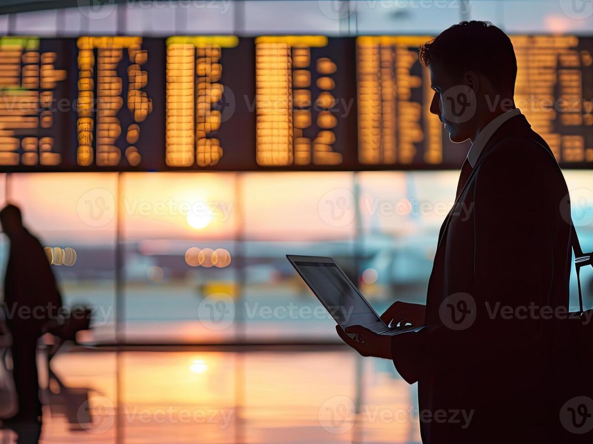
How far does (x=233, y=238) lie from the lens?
889cm

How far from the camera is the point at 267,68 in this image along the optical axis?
262 inches

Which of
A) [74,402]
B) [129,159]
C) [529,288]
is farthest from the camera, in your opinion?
[129,159]

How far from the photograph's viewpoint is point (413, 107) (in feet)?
21.7

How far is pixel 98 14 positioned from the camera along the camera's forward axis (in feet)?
29.0

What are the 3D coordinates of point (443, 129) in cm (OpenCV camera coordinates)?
(138, -87, 688)

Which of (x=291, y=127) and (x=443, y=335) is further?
(x=291, y=127)

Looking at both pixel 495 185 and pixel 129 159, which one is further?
pixel 129 159

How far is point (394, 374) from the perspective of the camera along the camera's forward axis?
6.95m

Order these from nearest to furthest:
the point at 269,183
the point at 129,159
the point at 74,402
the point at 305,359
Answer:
the point at 74,402, the point at 129,159, the point at 305,359, the point at 269,183

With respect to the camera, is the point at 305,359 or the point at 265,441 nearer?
the point at 265,441

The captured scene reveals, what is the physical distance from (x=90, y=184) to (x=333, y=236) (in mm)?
3111

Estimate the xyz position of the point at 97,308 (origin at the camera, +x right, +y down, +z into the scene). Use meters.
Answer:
(-2.74, 1.19, 10.20)

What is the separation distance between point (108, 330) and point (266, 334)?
8146 millimetres

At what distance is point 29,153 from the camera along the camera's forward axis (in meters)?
6.53

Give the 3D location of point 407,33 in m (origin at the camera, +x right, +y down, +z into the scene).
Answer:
(1.05, -1.77, 6.90)

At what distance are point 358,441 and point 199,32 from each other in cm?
641

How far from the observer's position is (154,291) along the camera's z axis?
39.2 m

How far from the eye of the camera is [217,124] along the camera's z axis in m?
6.57

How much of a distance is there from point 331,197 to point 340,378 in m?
3.03

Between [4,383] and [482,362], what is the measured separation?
19.6ft

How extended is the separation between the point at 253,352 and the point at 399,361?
7816 millimetres

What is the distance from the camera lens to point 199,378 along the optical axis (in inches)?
256
